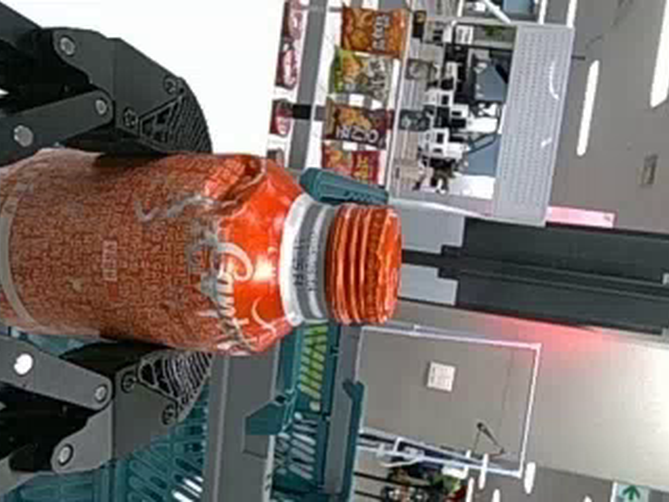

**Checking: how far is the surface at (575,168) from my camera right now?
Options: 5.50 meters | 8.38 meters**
5.50 meters

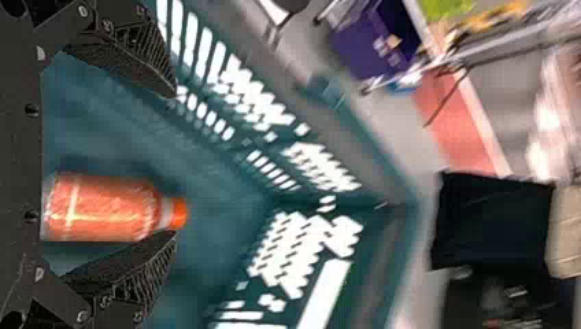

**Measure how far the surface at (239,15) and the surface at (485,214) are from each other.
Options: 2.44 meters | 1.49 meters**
2.44 meters

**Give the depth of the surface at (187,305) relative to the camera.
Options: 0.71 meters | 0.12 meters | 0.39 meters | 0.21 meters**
0.39 meters

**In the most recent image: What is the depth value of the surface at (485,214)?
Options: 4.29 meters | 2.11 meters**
2.11 meters

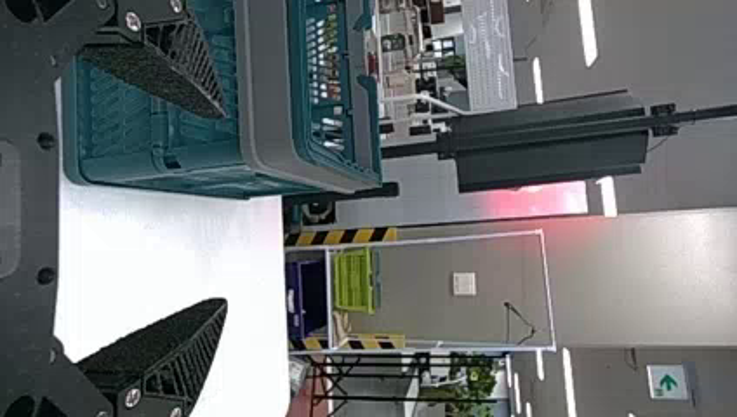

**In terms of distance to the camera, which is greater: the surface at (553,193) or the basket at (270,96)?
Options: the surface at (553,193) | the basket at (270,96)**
the surface at (553,193)

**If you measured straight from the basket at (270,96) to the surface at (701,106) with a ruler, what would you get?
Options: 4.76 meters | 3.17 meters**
3.17 meters

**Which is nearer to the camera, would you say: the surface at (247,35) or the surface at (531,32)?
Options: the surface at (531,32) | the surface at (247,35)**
the surface at (247,35)

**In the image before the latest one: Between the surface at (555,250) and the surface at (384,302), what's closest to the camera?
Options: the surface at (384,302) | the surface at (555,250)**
the surface at (384,302)

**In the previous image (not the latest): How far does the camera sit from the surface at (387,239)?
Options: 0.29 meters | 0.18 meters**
0.29 meters

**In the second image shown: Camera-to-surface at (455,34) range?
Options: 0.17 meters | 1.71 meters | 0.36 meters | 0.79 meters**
1.71 meters

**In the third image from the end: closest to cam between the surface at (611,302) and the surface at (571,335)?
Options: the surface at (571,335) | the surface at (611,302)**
the surface at (611,302)

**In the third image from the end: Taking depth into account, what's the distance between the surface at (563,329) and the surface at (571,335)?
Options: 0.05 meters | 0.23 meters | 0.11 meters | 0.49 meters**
0.05 meters

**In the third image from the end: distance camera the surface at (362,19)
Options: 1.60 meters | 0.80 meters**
1.60 meters

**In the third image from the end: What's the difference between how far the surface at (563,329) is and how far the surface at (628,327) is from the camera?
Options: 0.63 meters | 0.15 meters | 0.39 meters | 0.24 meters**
0.63 meters

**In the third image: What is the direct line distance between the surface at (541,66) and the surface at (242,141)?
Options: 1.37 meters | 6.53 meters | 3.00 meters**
6.53 meters

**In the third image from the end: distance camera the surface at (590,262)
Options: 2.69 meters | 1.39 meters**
1.39 meters

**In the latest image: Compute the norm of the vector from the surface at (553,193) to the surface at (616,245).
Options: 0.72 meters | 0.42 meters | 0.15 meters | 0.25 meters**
0.42 meters

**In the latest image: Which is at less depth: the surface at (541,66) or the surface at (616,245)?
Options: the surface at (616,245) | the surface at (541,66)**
the surface at (616,245)

